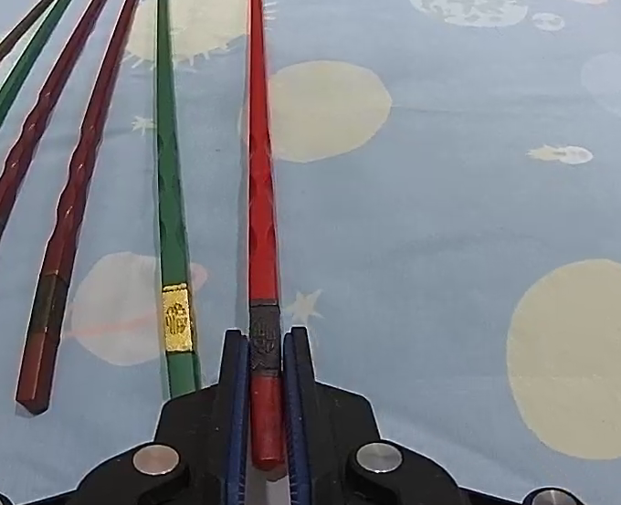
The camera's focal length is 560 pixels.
Operator: Say how far pixel <451, 330> is from the red chopstick at <261, 162>.
Robot: About 2.9 inches.
Operator: Pixel <54, 293> and pixel <504, 226>: distance?
Robot: About 5.0 inches.
Operator: What's the depth of pixel <54, 293> in this frame?
Robot: About 5.8 inches.
